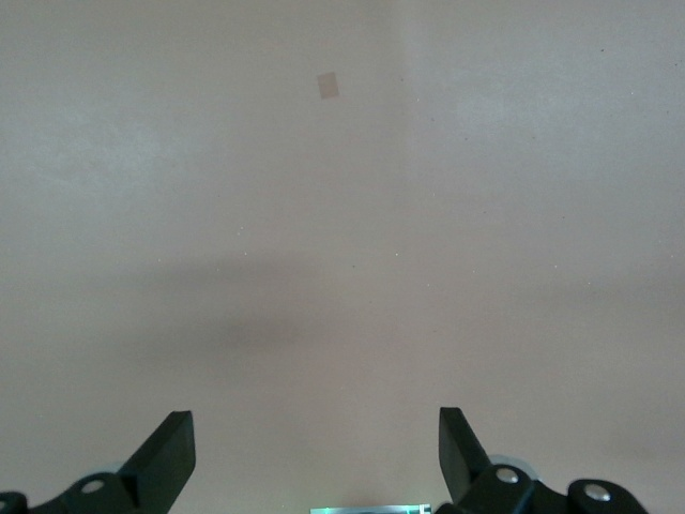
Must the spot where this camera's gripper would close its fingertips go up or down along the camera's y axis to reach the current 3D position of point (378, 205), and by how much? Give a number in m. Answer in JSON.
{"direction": "up", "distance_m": 0.139}

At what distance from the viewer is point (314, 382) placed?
0.62 metres

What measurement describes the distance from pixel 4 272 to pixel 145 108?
0.33 metres

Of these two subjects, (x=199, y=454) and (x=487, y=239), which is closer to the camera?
(x=487, y=239)

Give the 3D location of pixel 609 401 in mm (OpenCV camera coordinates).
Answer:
(390, 206, 608)

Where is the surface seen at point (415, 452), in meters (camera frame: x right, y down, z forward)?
(0.109, 0.296, 0.641)

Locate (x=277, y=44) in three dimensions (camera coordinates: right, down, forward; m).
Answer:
(-0.087, -0.276, 0.524)

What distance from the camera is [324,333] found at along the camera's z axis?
0.61 metres

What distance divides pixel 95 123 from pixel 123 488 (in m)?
0.59

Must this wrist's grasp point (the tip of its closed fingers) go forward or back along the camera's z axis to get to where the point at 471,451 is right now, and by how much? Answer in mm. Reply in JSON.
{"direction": "back", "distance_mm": 47}

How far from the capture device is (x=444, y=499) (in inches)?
25.86

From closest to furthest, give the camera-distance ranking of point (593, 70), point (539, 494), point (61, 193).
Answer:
point (539, 494) → point (593, 70) → point (61, 193)

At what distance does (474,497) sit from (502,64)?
54.3 cm

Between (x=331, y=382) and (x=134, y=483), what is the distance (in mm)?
525

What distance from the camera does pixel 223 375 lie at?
62.6 cm

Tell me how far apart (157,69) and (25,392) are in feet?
1.76

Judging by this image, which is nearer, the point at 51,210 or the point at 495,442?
the point at 51,210

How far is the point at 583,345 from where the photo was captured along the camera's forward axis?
591 millimetres

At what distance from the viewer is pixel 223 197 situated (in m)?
0.57

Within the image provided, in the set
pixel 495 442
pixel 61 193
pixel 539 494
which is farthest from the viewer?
pixel 495 442

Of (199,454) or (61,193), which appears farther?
(199,454)

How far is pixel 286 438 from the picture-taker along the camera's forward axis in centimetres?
64.5

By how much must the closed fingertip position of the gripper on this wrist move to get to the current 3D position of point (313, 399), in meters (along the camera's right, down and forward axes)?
(-0.039, 0.148, 0.465)

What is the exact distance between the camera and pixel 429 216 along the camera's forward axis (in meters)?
0.56

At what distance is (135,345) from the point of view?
62.2 centimetres

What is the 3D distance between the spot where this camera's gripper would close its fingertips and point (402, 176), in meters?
0.43

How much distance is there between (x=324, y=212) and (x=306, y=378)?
0.820 ft
